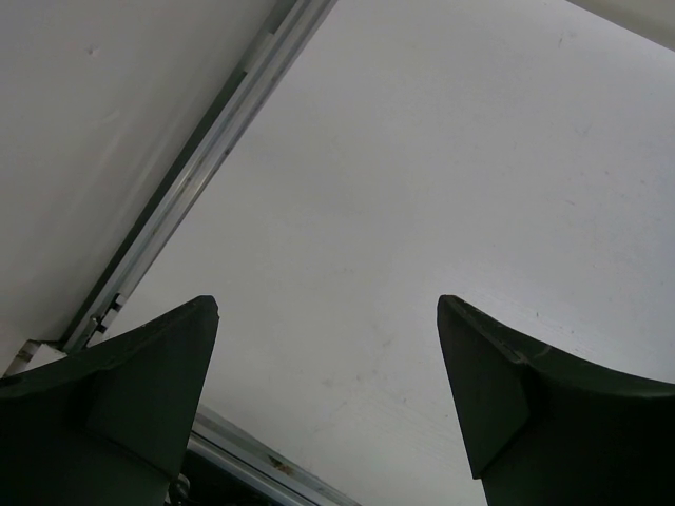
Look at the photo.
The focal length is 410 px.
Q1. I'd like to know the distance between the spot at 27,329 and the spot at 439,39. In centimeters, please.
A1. around 61.9 cm

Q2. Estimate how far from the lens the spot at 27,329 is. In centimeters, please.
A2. around 45.7 cm

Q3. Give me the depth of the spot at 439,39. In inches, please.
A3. around 21.8 in

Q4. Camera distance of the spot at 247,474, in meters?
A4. around 0.433 m

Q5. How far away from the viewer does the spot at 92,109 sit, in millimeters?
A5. around 399 mm

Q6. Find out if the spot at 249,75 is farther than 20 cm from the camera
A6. yes

